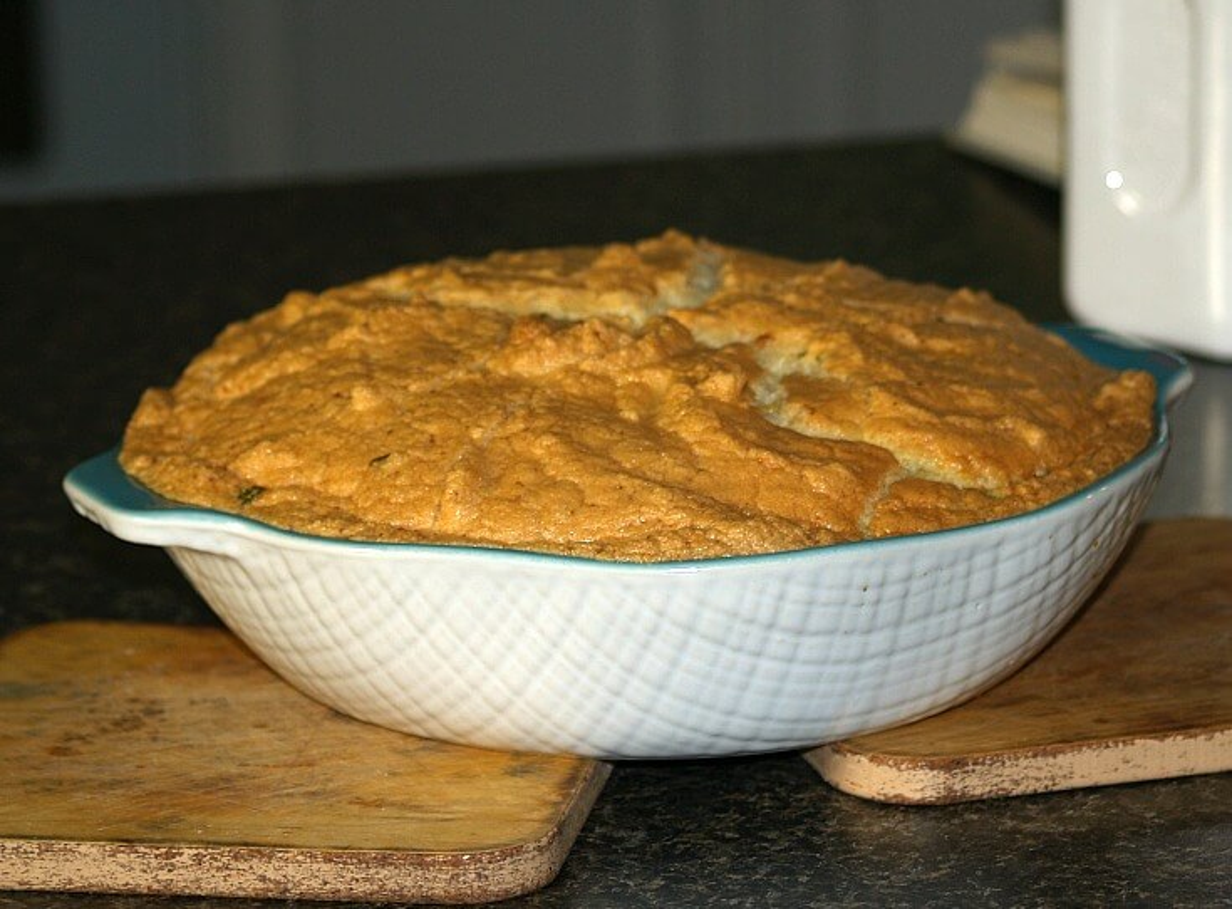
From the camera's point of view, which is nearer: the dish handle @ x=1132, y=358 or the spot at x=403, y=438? The spot at x=403, y=438.
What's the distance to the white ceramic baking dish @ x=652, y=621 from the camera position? 703 millimeters.
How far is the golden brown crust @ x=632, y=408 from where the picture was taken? 753 millimeters.
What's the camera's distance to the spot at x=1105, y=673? 802 millimeters.
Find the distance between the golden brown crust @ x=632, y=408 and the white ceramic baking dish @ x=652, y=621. 73 millimeters.
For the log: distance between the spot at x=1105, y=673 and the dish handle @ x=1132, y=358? 110 millimeters.
